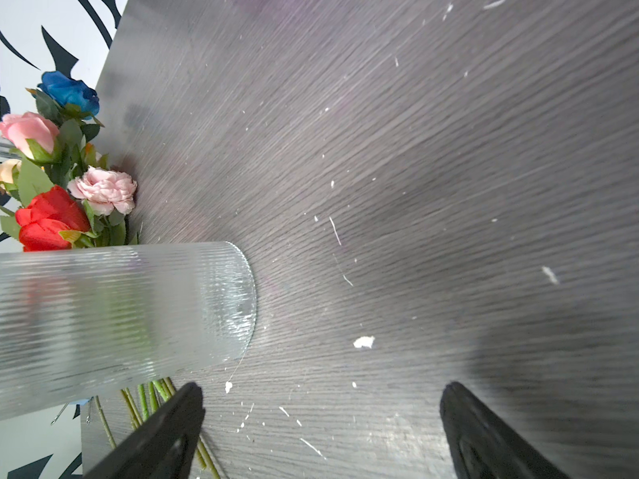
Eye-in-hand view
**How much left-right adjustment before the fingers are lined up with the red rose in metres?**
Approximately 0.298 m to the left.

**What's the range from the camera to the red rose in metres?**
Approximately 0.292 m.

